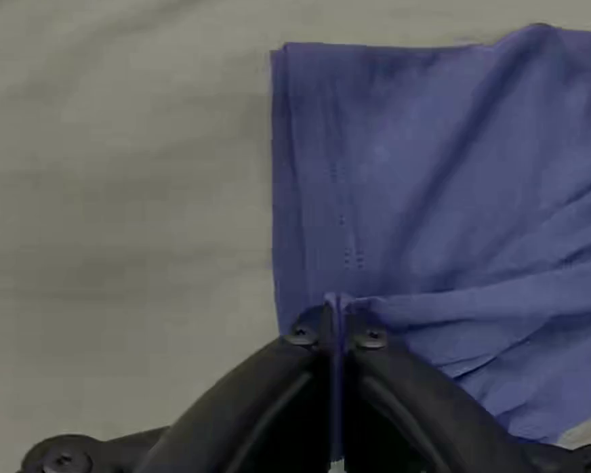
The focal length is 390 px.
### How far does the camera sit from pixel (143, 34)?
14.8 cm

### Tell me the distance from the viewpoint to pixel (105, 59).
14.5 cm

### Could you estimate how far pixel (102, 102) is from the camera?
14.2 cm

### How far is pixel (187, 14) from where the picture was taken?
15.3 cm

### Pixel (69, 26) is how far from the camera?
14.9 cm

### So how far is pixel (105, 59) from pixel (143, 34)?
2.1 cm

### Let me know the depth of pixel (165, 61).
14.6 cm

